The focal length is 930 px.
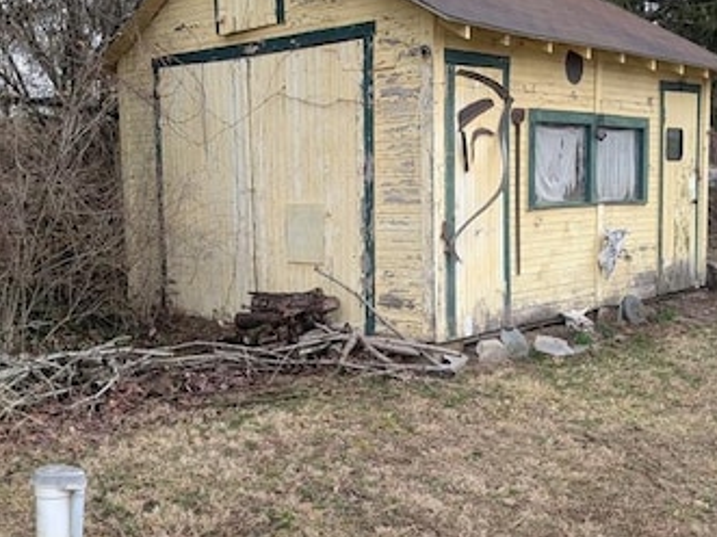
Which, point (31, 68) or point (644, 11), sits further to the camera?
point (644, 11)

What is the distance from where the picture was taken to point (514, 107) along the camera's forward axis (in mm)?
7842

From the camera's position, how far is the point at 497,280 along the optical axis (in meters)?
7.74

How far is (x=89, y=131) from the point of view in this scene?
7230 millimetres

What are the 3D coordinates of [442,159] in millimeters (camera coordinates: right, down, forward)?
(627, -827, 7092)

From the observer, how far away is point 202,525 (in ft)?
13.4

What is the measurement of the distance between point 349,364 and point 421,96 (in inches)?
81.6

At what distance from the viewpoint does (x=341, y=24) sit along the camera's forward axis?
24.3 ft

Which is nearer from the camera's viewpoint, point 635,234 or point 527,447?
point 527,447

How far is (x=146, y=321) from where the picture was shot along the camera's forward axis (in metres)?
8.58

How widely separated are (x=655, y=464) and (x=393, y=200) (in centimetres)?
293

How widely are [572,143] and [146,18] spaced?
4142mm

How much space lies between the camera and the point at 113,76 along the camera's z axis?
29.2ft

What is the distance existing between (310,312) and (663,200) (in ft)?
14.9

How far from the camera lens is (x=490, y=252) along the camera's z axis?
763 centimetres

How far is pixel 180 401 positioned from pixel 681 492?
3.11m

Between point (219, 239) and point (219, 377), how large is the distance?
202 cm

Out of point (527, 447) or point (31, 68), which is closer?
point (527, 447)

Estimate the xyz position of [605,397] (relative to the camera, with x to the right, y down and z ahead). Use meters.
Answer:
(1.67, 0.88, 6.49)

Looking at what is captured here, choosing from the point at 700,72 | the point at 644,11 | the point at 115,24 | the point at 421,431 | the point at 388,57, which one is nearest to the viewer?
the point at 421,431

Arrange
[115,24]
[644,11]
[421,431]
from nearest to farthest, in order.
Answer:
[421,431] → [115,24] → [644,11]

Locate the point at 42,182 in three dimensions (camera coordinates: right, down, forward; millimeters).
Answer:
(-2393, -648, 6821)

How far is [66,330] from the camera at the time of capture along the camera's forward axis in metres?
7.71
